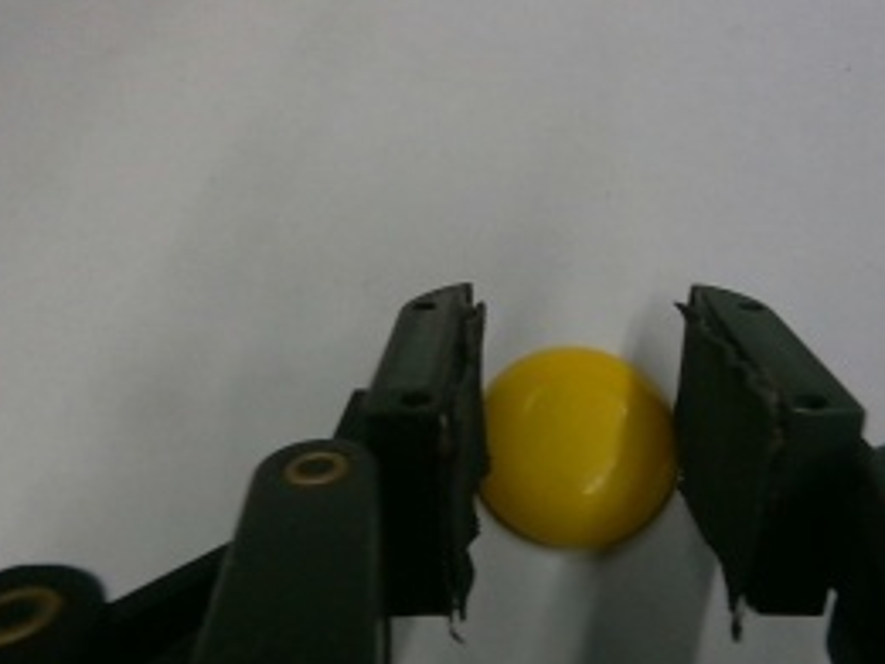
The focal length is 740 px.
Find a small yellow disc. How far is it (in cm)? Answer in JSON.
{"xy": [576, 488], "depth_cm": 8.8}
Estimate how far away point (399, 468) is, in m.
0.069
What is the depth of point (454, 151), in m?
0.128
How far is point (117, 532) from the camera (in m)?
0.100
